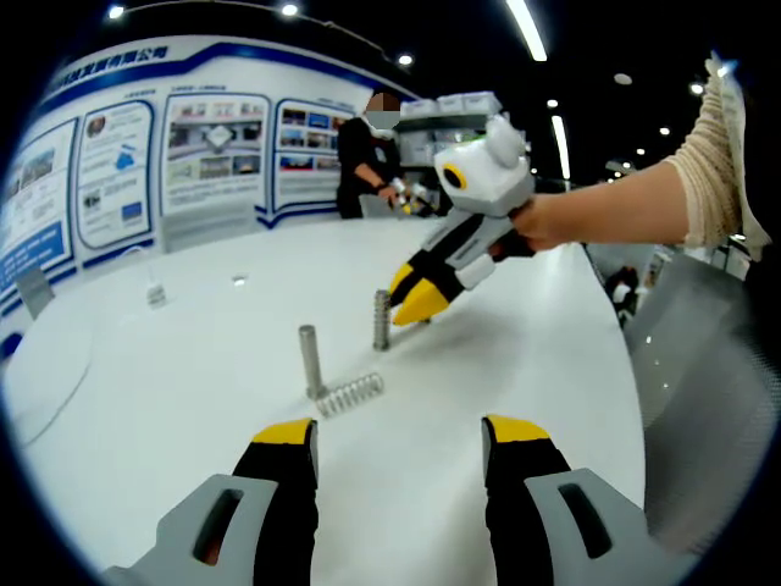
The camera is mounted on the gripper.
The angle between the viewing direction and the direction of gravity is 68 degrees.
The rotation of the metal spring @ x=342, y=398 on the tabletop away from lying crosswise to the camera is 40 degrees.
